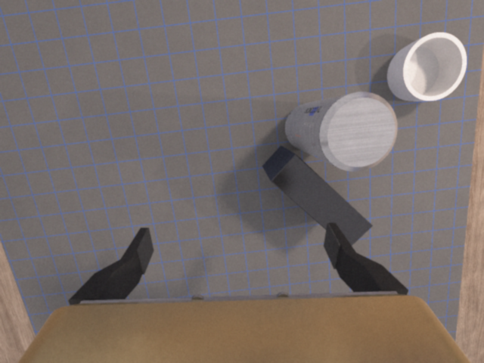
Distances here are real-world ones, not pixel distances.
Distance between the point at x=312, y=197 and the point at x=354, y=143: 3 inches
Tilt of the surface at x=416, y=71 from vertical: 90°
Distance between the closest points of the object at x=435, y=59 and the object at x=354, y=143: 3 inches
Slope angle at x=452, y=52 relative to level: 88°
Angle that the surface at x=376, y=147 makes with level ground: 0°
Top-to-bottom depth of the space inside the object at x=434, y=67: 1 inch
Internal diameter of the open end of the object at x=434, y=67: 2 inches
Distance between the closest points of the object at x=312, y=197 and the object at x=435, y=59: 5 inches
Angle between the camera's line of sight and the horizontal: 76°
